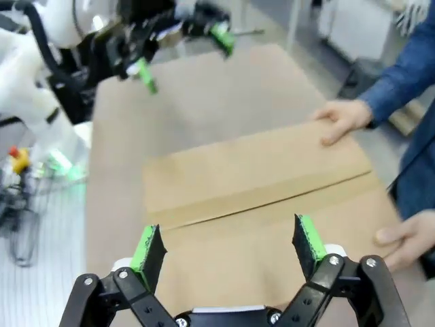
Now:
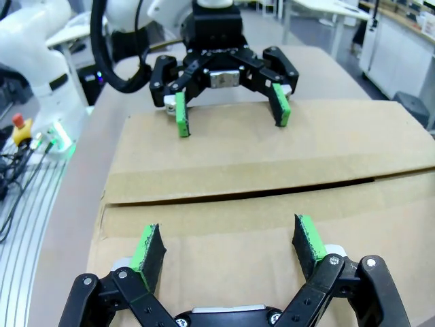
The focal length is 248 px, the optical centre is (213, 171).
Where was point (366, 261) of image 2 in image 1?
on the gripper
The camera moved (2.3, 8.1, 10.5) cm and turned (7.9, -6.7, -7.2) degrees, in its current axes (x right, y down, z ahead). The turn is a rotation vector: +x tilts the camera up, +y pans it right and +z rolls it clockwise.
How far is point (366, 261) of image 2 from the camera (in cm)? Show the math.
Match in image 1: it moves with the camera, so can't triangulate
Depth ≈ 8.6 cm
